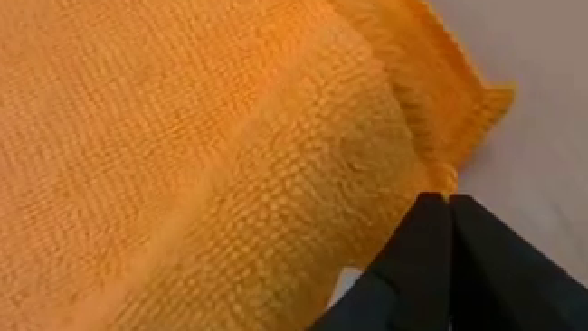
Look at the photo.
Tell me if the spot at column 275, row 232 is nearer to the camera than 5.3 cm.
no
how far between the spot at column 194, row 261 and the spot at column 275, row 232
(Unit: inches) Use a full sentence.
The segment joining the spot at column 194, row 261 and the spot at column 275, row 232 has a length of 0.7 in.
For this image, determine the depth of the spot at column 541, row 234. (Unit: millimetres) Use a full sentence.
The distance from the camera to the spot at column 541, row 234 is 116 mm.
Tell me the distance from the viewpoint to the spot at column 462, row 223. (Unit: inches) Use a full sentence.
The camera sees the spot at column 462, row 223 at a depth of 3.4 in.
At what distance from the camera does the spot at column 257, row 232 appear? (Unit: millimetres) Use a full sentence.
From where the picture was taken, the spot at column 257, row 232 is about 119 mm away.
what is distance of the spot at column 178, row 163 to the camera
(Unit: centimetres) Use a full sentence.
From where the picture was taken, the spot at column 178, row 163 is about 13.5 cm away.
